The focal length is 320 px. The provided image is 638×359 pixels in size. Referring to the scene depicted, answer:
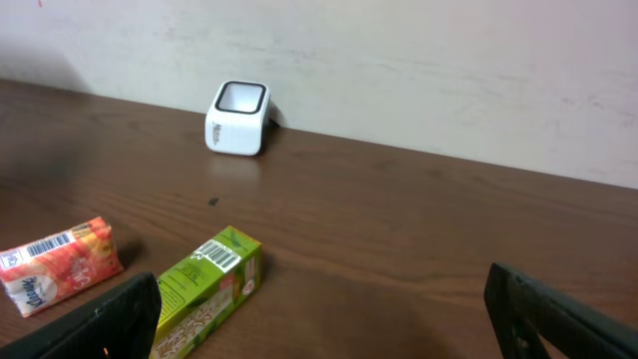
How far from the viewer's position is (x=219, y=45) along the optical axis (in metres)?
0.564

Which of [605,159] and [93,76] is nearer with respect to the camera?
[605,159]

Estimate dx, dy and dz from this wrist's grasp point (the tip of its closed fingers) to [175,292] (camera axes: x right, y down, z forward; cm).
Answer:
(-9.2, 4.0, 11.6)

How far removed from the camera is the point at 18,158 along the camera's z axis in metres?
0.440

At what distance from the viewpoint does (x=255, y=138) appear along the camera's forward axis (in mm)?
483

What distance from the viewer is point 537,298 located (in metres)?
0.074

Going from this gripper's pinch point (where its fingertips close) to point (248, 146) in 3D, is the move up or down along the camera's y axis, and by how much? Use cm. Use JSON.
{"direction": "up", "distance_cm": 8.3}

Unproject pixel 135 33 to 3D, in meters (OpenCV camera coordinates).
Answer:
(-0.332, -0.266, 0.588)

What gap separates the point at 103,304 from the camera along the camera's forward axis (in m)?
0.072

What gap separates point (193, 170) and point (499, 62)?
18.80 inches

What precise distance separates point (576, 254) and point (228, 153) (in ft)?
1.560

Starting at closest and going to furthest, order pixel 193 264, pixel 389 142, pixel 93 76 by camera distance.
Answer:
pixel 193 264 → pixel 389 142 → pixel 93 76

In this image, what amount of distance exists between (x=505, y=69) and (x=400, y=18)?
6.96 inches

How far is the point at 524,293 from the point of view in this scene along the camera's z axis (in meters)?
0.078

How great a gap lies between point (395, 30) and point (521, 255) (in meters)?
0.357

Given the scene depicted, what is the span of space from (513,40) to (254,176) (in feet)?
1.382

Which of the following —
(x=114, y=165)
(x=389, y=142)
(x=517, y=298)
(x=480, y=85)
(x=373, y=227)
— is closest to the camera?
(x=517, y=298)

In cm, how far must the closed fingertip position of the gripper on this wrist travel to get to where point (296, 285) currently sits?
21.7

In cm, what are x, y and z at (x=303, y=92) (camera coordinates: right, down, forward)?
(-2.2, -15.1, 57.0)

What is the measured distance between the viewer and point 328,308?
283mm

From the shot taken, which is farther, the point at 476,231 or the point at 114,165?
the point at 114,165

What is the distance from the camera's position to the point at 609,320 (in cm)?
6.3

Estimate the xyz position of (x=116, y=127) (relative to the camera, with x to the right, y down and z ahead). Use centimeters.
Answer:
(-34.4, -8.8, 55.2)

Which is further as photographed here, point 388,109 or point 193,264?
point 388,109

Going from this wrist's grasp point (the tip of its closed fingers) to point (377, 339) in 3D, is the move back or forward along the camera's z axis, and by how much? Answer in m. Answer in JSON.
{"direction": "forward", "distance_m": 0.167}

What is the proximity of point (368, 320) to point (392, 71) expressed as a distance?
391mm

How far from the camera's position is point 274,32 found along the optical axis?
53.3 cm
